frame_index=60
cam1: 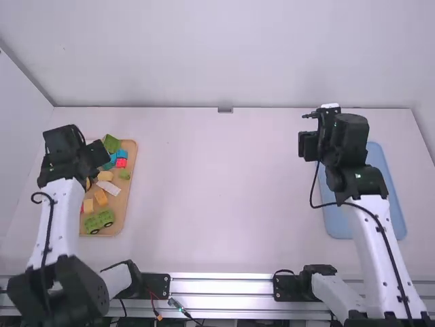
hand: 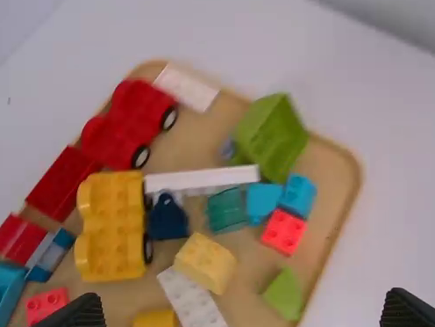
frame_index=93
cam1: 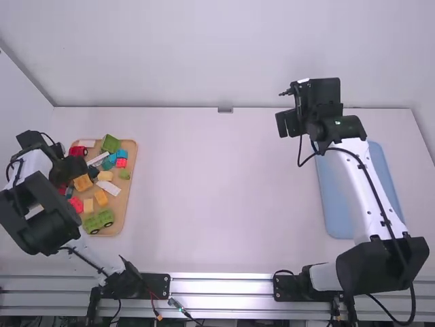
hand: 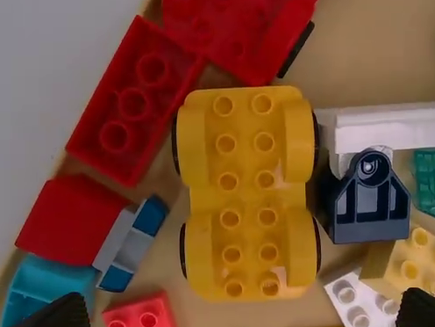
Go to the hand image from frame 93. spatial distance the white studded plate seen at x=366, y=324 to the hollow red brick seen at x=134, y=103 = 15.7 centimeters
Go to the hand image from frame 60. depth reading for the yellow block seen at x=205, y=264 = 28.2 centimeters
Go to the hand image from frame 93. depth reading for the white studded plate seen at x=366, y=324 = 16.6 centimeters
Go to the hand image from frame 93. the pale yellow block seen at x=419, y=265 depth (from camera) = 14.4 centimeters
